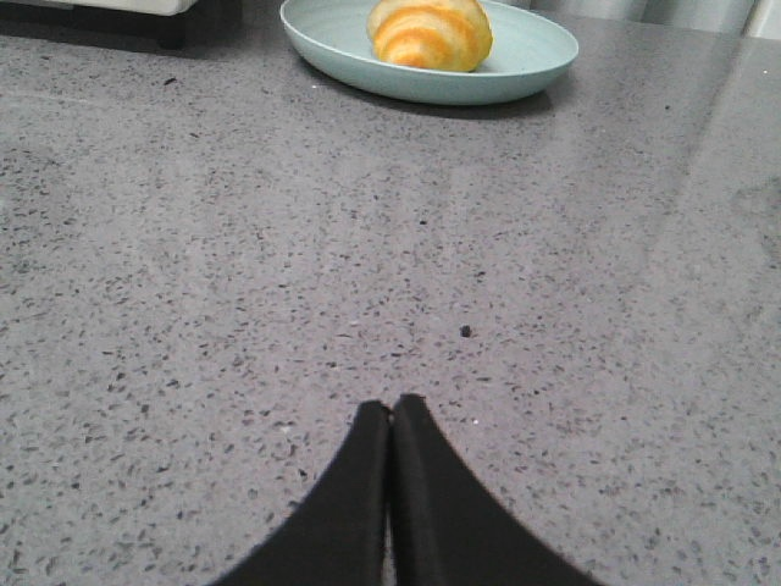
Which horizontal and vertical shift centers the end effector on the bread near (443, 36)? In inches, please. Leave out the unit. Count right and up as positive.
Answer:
(1.3, 3.2)
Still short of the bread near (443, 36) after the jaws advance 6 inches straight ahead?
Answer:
yes
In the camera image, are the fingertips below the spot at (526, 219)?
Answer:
yes
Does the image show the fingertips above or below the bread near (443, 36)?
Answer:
below
